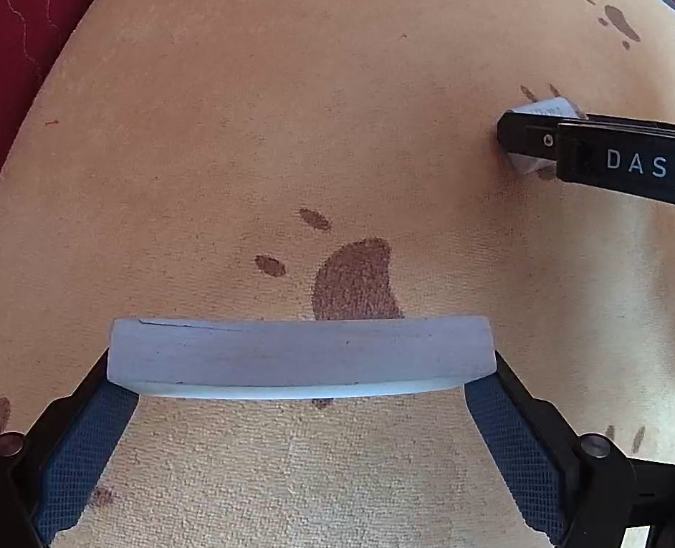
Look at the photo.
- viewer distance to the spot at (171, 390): 95 millimetres
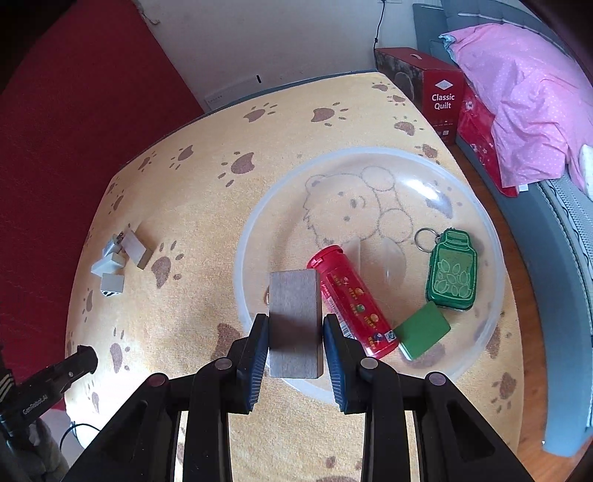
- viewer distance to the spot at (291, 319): 119 millimetres
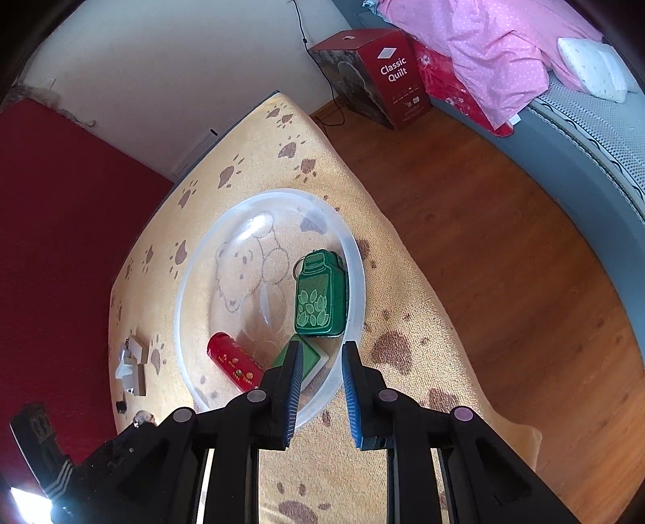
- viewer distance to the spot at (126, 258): 561 millimetres
